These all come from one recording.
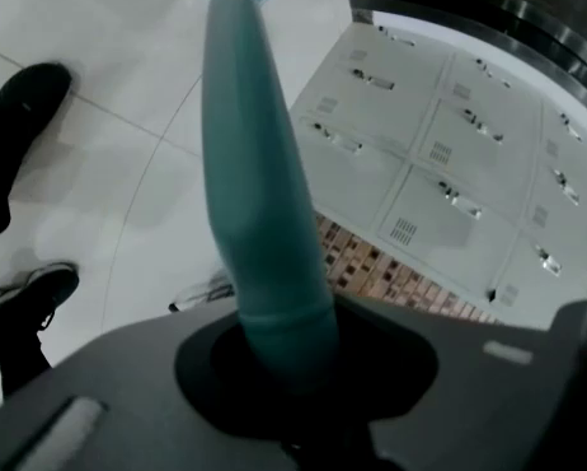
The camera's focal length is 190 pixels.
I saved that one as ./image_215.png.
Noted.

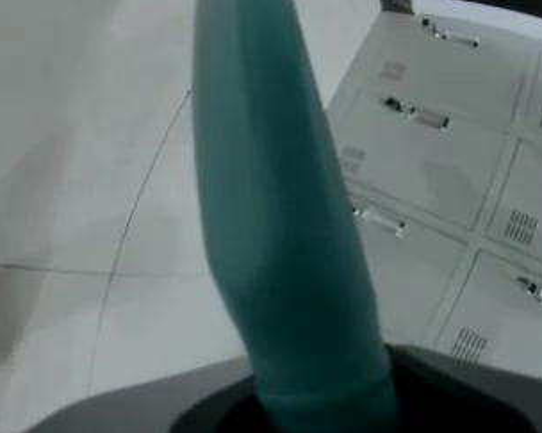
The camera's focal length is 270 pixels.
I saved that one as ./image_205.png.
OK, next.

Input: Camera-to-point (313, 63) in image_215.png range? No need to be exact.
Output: about 54 centimeters
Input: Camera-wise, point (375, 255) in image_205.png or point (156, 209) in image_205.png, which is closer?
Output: point (156, 209) in image_205.png
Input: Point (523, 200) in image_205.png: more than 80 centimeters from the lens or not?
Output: no
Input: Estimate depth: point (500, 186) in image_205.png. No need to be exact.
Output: about 42 centimeters
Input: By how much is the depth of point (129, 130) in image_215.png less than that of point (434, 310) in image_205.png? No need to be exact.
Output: 18 centimeters
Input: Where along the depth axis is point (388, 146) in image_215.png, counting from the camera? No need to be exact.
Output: about 51 centimeters
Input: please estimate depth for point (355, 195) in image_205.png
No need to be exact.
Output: about 59 centimeters
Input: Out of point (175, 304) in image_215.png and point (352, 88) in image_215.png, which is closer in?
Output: point (352, 88) in image_215.png
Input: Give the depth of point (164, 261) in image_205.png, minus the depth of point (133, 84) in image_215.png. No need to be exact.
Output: 27 centimeters
